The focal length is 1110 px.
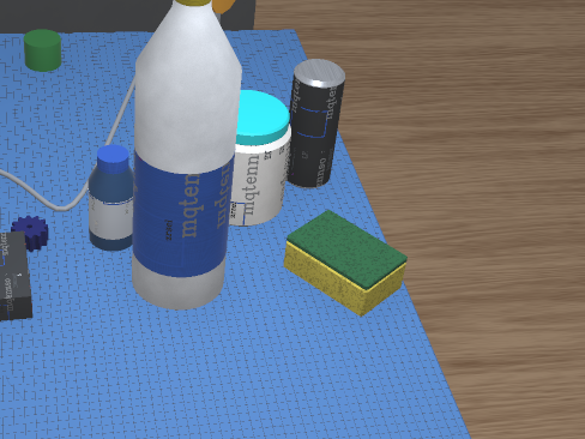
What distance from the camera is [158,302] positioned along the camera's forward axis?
102.0cm

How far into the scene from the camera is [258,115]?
3.560ft

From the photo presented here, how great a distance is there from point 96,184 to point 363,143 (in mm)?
1819

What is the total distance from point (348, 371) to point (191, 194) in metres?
0.211

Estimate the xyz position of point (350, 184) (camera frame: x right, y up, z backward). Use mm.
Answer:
(63, 39, -1209)

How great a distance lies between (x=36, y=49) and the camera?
130.8 centimetres

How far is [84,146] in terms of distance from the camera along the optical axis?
1212 millimetres

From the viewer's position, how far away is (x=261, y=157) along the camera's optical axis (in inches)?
42.30

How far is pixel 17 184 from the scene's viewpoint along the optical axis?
1145 mm

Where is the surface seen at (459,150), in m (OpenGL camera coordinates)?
(0.425, 0.175, -2.831)

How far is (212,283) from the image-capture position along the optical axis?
1.023 m

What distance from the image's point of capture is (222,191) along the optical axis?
961 mm

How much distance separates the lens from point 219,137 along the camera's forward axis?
3.017 ft

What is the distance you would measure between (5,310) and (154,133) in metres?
0.218

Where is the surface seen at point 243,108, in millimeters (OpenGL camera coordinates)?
(-48, 109, -1093)

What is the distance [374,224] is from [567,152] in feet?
6.025
